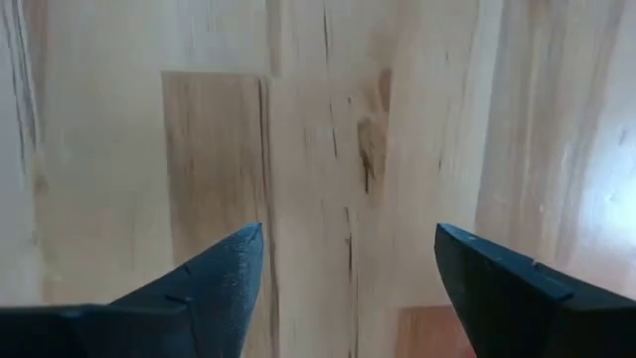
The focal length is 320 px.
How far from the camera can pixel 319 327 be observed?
0.501 feet

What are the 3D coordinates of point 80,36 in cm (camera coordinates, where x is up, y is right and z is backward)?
(5.2, -8.8, -11.6)

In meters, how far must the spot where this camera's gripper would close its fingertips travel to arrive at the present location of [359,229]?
0.035

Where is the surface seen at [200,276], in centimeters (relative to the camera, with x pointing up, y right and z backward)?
(-2.1, -2.6, -6.9)

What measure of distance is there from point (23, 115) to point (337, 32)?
123 mm

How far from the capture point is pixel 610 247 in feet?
0.524

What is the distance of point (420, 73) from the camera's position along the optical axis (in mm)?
131

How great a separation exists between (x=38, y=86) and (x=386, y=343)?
0.603ft

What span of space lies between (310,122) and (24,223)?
4.83 inches

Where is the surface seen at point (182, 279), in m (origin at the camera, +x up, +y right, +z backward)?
(-0.021, -0.029, -0.068)

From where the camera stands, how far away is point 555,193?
150mm

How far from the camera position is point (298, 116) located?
0.130m

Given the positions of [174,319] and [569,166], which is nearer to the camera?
[174,319]

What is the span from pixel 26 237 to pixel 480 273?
0.168 m

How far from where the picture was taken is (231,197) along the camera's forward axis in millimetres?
135

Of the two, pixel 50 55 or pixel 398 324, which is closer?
pixel 50 55

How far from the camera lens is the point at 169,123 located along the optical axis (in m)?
0.126

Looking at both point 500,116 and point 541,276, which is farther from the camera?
point 500,116

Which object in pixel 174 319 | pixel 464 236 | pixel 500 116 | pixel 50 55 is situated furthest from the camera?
pixel 500 116

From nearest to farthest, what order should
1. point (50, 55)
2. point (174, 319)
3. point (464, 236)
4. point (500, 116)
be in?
1. point (174, 319)
2. point (464, 236)
3. point (50, 55)
4. point (500, 116)

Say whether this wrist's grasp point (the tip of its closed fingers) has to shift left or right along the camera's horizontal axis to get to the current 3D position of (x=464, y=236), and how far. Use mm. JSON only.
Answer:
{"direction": "right", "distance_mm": 31}

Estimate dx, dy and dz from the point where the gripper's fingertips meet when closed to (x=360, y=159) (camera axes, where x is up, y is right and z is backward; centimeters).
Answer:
(2.7, 0.6, -2.7)

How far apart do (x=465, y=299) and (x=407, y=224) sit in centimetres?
5.9

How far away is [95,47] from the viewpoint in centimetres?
11.8

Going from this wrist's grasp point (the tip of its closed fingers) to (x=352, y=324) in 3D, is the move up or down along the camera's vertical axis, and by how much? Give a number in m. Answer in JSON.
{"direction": "down", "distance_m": 0.051}

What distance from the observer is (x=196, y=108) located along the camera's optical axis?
12.6 centimetres

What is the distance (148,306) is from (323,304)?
10.5 centimetres
